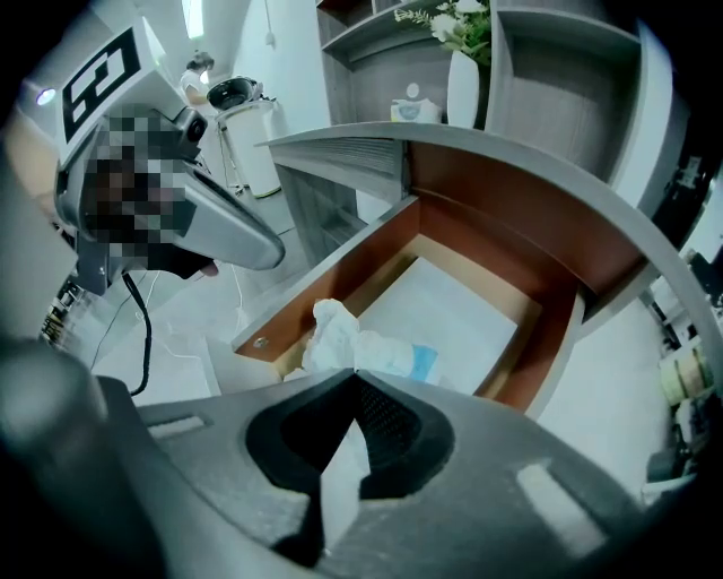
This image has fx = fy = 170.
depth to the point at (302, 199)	68.3 centimetres
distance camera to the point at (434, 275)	16.1 centimetres
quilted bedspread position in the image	No quilted bedspread visible
